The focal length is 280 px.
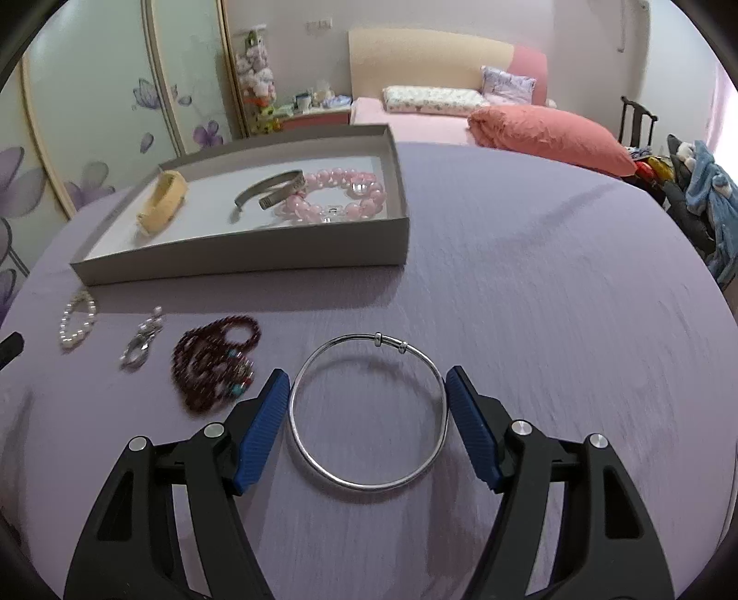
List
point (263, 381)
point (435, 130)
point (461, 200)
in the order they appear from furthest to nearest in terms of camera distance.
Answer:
point (435, 130) → point (461, 200) → point (263, 381)

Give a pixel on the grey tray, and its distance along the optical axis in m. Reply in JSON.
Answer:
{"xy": [258, 258], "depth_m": 0.167}

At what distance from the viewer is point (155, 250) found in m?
0.157

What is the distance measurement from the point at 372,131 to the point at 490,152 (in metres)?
0.151

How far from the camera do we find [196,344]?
0.138 meters

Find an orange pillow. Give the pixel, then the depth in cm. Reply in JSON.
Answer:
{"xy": [548, 131], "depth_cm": 76.1}

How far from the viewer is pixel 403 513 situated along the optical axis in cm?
9.0

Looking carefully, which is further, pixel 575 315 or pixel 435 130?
pixel 435 130

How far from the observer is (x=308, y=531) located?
85 millimetres

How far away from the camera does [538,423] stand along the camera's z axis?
107mm

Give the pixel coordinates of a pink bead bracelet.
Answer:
(342,195)

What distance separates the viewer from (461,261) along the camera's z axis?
17.6cm

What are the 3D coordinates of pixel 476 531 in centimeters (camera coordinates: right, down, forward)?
(4.4, 9.3, 8.0)

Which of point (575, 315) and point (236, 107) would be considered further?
point (236, 107)

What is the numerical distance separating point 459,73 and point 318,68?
39.16 inches

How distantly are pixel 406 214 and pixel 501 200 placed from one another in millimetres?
130

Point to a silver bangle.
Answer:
(369, 410)

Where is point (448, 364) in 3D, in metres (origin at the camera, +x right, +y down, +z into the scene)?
(0.039, 0.031, 0.132)

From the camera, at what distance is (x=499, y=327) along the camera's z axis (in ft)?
0.470

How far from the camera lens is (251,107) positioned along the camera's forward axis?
62.22 inches

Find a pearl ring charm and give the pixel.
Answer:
(140,342)

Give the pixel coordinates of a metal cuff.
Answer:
(272, 189)

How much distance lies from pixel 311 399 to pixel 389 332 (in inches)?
2.04
